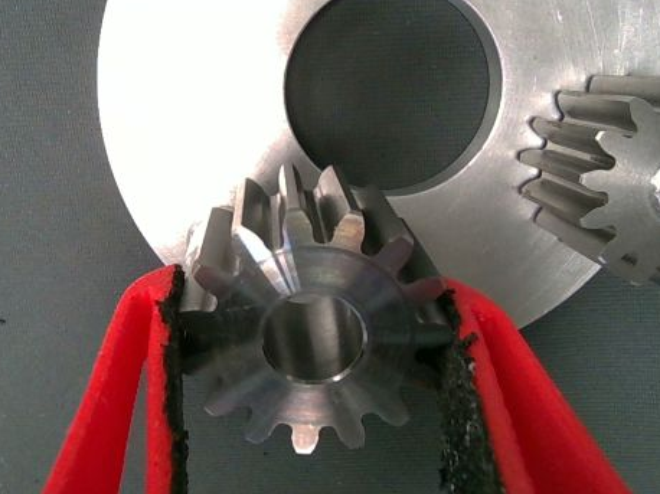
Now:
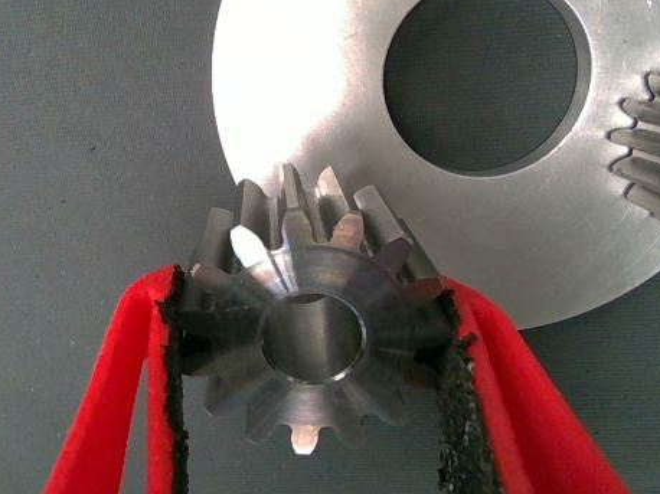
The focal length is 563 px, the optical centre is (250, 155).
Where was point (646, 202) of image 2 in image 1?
[554, 227]
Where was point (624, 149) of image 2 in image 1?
[533, 170]
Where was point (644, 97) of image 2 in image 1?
[554, 116]
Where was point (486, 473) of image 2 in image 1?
on the gripper
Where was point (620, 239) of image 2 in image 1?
[529, 265]
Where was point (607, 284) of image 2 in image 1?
[515, 312]
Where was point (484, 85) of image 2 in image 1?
[394, 98]
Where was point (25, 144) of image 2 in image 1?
out of view
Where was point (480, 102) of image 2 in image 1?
[389, 117]
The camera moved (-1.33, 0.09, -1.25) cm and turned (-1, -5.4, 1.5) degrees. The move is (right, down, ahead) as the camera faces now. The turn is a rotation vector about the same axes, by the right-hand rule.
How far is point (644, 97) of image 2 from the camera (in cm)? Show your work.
Match in image 1: (554, 116)
Lens distortion: too large to triangulate
Depth ≈ 13.1 cm
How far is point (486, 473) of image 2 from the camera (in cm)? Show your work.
Match in image 1: it moves with the camera, so can't triangulate
Depth ≈ 6.5 cm
